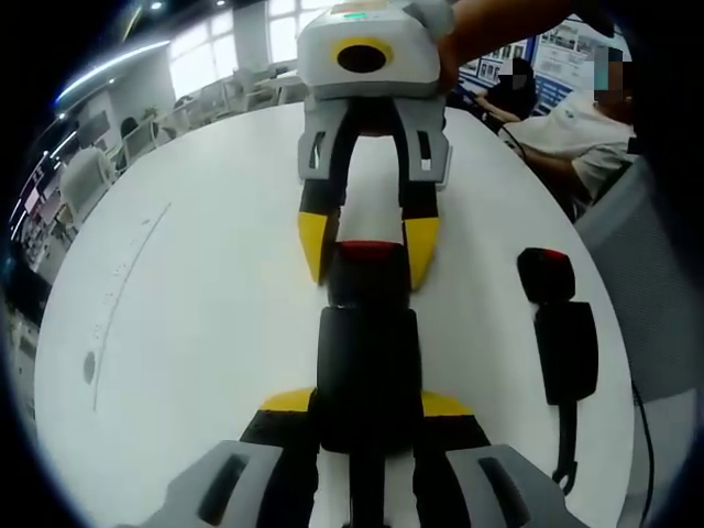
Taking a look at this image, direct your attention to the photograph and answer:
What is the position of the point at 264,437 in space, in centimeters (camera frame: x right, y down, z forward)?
(-3.5, 5.5, 6.4)

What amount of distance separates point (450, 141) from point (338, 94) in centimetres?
28.2

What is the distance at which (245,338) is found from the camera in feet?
0.461

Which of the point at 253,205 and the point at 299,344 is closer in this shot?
the point at 299,344

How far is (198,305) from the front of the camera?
6.01 inches

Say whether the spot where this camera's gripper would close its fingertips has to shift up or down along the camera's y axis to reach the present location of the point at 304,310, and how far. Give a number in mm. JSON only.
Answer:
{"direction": "up", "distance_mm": 40}

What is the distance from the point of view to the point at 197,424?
0.104 m

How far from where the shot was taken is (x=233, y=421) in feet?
0.359

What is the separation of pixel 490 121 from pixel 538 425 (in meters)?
1.624

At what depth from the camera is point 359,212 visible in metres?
0.205

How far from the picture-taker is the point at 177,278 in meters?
0.166

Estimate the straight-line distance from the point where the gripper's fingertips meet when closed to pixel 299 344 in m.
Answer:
0.053

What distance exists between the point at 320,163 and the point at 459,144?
29.7 centimetres

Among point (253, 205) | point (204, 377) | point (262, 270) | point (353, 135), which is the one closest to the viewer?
point (204, 377)

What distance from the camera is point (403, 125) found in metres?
0.120

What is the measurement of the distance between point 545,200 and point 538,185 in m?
0.045

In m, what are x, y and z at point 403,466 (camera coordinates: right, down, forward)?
(0.022, 0.103, 0.099)

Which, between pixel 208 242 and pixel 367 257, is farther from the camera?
pixel 208 242

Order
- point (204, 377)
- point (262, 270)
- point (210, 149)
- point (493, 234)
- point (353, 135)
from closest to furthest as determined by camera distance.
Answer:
point (204, 377)
point (353, 135)
point (262, 270)
point (493, 234)
point (210, 149)

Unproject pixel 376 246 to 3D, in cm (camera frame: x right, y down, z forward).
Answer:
(0.9, -2.3, 14.7)

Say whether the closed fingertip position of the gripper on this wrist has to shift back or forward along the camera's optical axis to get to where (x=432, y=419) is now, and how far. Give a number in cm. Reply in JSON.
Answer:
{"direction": "back", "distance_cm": 3.7}

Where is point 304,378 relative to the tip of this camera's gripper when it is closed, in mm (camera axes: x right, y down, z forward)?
(-39, -1, 12)

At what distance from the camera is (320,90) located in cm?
10.8

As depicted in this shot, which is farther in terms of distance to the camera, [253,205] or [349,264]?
[253,205]

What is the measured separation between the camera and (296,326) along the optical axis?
14.6cm

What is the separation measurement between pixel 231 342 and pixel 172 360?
60 mm

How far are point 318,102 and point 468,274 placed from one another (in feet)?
0.553
